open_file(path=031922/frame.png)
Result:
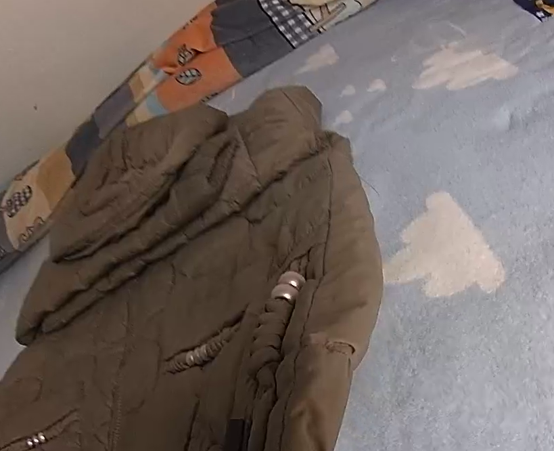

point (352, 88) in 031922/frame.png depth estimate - 21.1 inches
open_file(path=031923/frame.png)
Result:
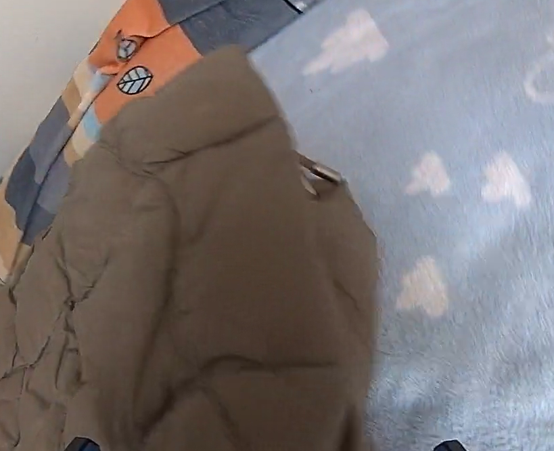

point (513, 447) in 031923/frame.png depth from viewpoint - 4.7 inches
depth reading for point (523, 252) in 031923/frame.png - 6.3 inches
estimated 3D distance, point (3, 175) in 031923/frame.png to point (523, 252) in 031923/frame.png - 53.6 inches
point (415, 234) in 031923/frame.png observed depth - 8.0 inches
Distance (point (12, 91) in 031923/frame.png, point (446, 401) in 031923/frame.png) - 45.9 inches
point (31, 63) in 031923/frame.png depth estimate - 34.0 inches
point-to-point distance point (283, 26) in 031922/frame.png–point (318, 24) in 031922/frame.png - 2.7 inches
